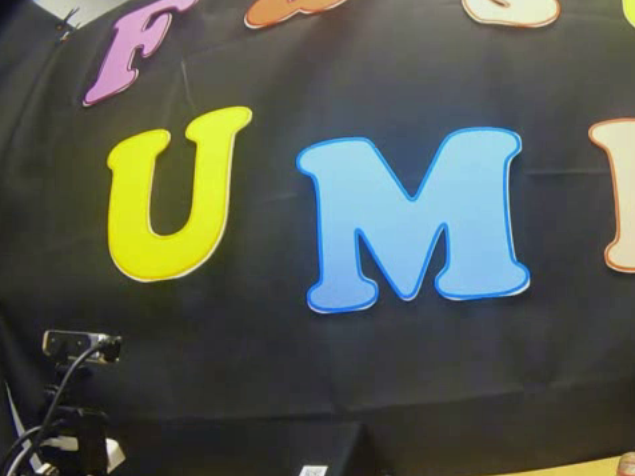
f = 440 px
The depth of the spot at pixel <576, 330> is fifty-four centimetres.
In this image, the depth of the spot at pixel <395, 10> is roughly sixty-eight centimetres.
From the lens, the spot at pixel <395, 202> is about sixty-four centimetres away.
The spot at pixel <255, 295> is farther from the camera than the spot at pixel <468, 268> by nine centimetres.
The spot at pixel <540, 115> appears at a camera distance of fifty-nine centimetres.
